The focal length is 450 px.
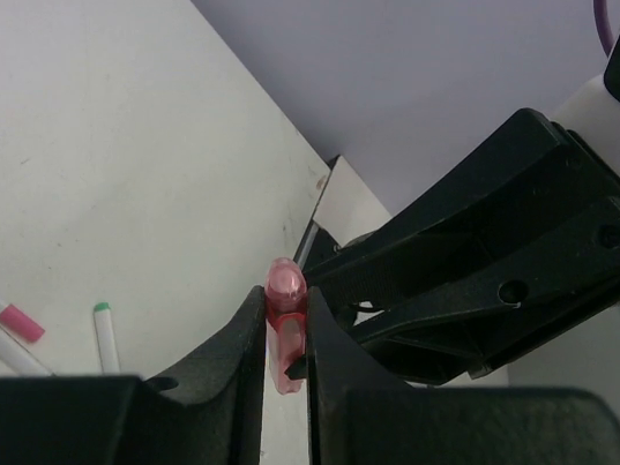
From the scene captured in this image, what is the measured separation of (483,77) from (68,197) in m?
0.570

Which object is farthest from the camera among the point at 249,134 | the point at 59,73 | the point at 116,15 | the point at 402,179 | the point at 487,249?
the point at 402,179

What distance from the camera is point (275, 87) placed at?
739 mm

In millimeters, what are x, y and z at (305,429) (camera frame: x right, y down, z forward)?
(-5, 207, 467)

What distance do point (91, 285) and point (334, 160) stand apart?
498mm

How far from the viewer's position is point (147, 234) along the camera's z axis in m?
0.427

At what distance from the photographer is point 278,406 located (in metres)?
0.455

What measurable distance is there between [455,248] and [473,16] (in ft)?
1.843

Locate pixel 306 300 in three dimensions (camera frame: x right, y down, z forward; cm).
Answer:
(-0.1, 2.0, 13.5)

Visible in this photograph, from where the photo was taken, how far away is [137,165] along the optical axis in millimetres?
453

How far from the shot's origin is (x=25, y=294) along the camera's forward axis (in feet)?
1.065

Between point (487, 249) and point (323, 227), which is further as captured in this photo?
point (323, 227)

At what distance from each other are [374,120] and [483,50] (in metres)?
0.187

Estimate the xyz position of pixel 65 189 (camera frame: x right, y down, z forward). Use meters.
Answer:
(-0.209, -0.036, 0.382)

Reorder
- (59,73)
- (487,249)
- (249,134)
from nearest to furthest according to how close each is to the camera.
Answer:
1. (487,249)
2. (59,73)
3. (249,134)

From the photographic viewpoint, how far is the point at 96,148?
0.424 metres

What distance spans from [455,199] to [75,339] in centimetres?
30.4

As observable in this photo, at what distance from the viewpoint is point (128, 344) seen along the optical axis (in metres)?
0.368

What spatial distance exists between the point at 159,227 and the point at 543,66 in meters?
0.557

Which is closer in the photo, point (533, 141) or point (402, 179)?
point (533, 141)

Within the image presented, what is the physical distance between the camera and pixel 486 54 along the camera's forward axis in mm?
637

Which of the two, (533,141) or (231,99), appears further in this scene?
(231,99)

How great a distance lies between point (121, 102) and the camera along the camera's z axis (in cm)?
47.0
